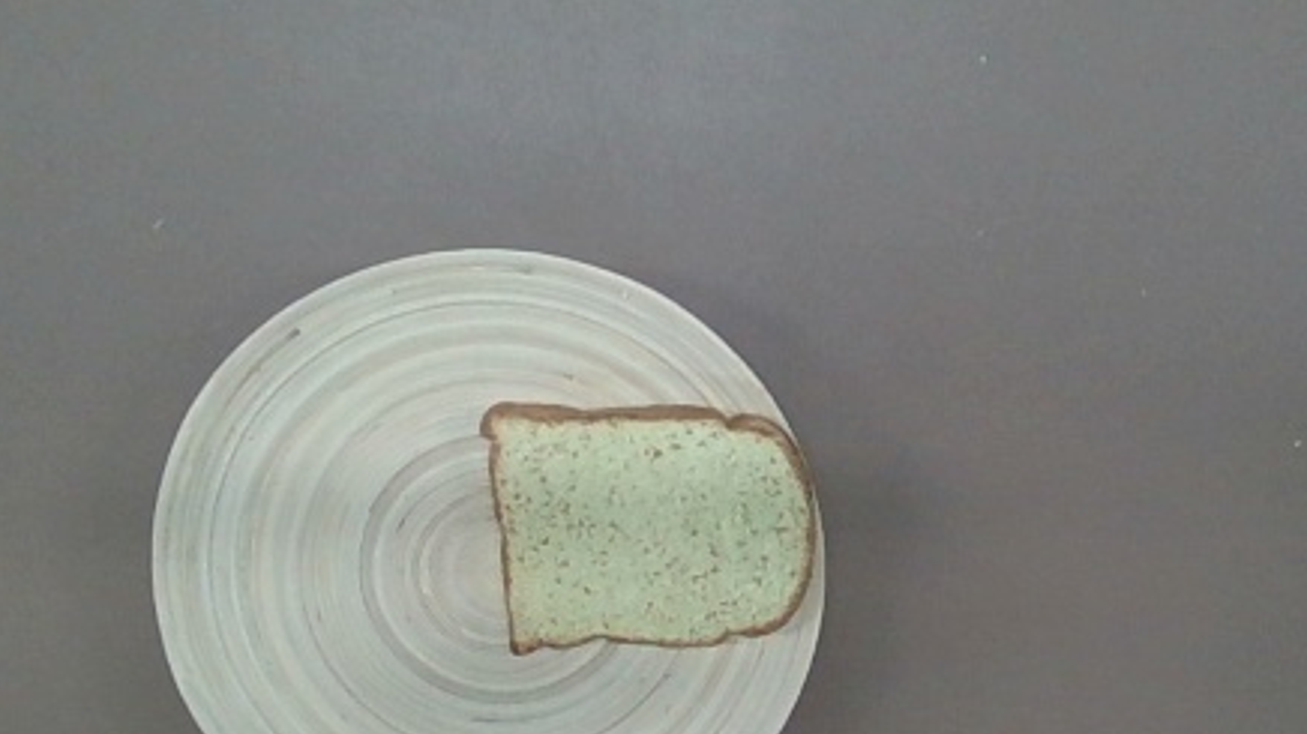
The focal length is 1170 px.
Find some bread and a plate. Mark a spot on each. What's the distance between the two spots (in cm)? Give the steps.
Bread: pixel (652, 525), depth ≈ 51.6 cm
Plate: pixel (343, 576), depth ≈ 54.4 cm
Difference across the image ≈ 14.7 cm
Depth difference = 54.4 - 51.6 = 2.8 cm
Straight-line distance = sqrt(difference across the image^2 + depth difference^2) = sqrt(14.7^2 + 2.8^2) = 15.0 cm
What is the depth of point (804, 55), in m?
0.505
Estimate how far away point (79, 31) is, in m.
0.486
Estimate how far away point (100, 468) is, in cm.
53.8
